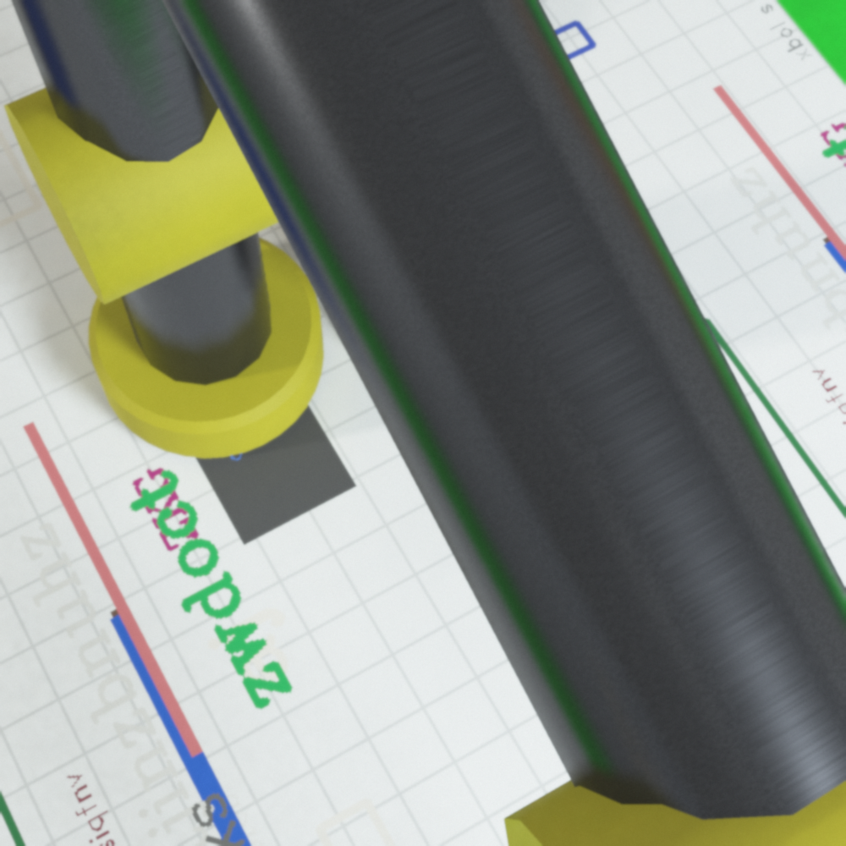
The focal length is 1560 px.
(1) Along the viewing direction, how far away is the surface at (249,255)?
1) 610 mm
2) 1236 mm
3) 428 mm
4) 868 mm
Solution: 1) 610 mm
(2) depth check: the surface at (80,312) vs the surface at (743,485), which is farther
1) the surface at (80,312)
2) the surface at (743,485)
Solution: 1) the surface at (80,312)
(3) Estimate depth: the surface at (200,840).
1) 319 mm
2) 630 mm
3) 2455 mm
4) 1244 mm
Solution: 2) 630 mm
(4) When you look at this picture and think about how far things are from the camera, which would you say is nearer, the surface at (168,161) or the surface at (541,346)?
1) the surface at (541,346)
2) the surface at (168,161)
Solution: 1) the surface at (541,346)
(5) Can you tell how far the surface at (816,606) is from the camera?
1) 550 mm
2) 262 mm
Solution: 2) 262 mm
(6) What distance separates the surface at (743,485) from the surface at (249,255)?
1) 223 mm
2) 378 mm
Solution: 2) 378 mm
